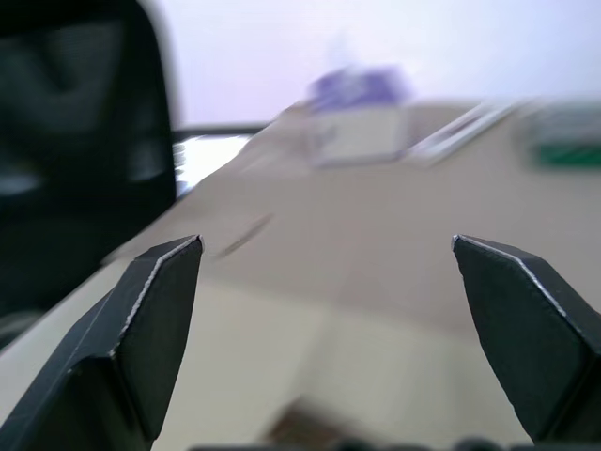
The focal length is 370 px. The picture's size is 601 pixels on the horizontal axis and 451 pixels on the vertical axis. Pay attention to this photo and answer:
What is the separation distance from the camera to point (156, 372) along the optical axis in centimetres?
6.9

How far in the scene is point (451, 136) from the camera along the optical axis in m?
0.386

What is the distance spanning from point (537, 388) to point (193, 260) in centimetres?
7.9

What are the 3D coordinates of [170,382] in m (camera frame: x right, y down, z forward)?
(-0.026, 0.034, 0.077)

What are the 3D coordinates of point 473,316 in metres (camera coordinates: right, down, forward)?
(0.046, 0.024, 0.093)

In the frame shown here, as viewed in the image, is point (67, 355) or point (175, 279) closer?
point (67, 355)

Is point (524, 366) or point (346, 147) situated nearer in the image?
point (524, 366)

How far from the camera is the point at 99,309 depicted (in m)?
0.066

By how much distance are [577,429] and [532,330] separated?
17 millimetres

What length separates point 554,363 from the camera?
0.064 m

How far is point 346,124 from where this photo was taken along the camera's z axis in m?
0.391

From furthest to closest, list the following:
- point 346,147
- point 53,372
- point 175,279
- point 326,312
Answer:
point 346,147
point 326,312
point 175,279
point 53,372

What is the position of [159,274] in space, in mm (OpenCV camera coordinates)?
(-27, 10, 72)

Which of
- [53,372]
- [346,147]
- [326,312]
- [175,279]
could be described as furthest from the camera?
[346,147]

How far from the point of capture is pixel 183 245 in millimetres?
89

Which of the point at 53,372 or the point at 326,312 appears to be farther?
the point at 326,312

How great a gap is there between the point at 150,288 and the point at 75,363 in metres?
0.017

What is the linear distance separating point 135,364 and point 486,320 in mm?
77

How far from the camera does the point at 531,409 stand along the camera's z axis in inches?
2.75

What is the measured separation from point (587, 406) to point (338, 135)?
35.1 centimetres

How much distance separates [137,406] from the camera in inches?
2.49

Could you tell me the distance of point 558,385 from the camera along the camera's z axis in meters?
0.063

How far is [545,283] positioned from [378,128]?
340mm
